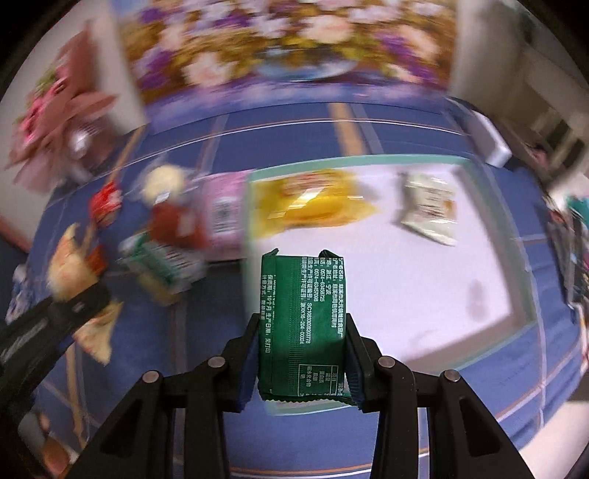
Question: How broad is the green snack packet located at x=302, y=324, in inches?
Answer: The real width of the green snack packet located at x=302, y=324 is roughly 1.5 in.

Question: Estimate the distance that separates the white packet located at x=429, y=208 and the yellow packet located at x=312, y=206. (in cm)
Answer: The Euclidean distance from the white packet located at x=429, y=208 to the yellow packet located at x=312, y=206 measures 12.4 cm.

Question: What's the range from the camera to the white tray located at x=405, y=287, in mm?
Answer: Relative to the camera, the white tray located at x=405, y=287 sits at a depth of 192 mm.

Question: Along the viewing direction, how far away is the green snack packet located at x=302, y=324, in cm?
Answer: The z-distance from the camera to the green snack packet located at x=302, y=324 is 9.6 cm.

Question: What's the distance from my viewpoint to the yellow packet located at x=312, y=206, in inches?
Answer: Seen from the camera, the yellow packet located at x=312, y=206 lies at a depth of 7.5 in.

